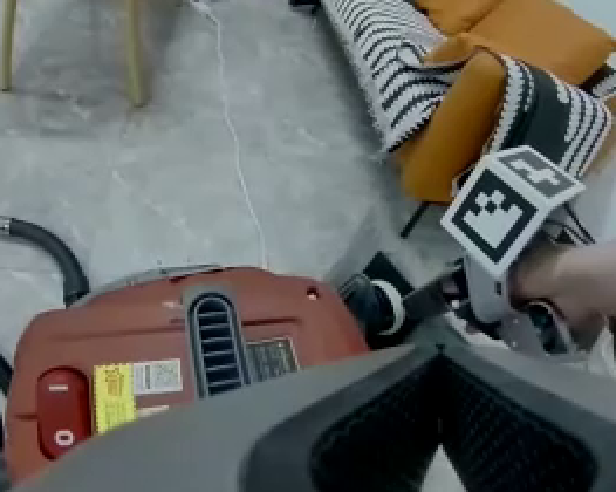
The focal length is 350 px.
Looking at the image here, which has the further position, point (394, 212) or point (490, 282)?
point (394, 212)

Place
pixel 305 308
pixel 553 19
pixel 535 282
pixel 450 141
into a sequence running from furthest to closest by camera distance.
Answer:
pixel 553 19, pixel 450 141, pixel 305 308, pixel 535 282

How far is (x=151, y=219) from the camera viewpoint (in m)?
0.815

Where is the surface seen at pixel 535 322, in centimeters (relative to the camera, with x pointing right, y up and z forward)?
(16.4, -6.4, 23.1)

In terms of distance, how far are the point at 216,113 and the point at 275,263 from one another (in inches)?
21.66

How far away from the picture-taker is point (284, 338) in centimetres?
26.7

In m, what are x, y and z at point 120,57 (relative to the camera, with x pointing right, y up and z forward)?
(-0.674, 0.595, 1.119)

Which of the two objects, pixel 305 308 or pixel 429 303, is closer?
pixel 305 308

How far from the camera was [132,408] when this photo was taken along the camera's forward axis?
8.73 inches

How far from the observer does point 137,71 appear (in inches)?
36.50

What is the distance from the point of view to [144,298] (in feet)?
0.913

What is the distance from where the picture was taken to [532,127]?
2.064 ft

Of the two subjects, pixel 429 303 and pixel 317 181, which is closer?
pixel 429 303

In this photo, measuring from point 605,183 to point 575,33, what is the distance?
1.737 ft

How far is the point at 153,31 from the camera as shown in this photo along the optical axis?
50.07 inches

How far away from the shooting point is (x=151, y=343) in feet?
0.819

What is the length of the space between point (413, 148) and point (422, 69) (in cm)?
21.8

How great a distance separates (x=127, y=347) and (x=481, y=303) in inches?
9.63

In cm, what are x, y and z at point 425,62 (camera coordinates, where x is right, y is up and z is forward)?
(28.6, 48.1, 81.1)

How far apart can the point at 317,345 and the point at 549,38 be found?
1.138m

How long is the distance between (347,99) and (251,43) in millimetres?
504

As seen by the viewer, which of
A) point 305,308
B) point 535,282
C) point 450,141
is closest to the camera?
point 535,282

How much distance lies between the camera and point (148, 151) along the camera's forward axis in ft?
3.032
